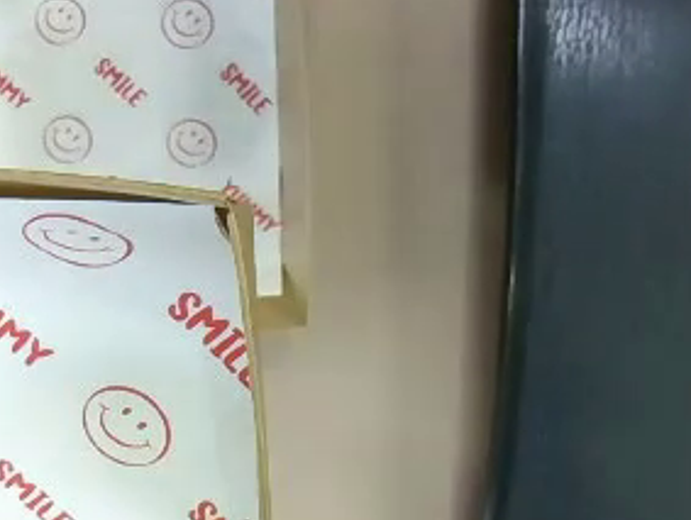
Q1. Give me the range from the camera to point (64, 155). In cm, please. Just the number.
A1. 30.5

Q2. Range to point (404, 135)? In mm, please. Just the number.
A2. 320

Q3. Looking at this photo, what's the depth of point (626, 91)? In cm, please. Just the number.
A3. 31.6

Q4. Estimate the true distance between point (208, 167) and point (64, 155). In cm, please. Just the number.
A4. 5.2

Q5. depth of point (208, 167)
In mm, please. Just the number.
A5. 310

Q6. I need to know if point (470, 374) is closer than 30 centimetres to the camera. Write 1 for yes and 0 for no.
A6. 0

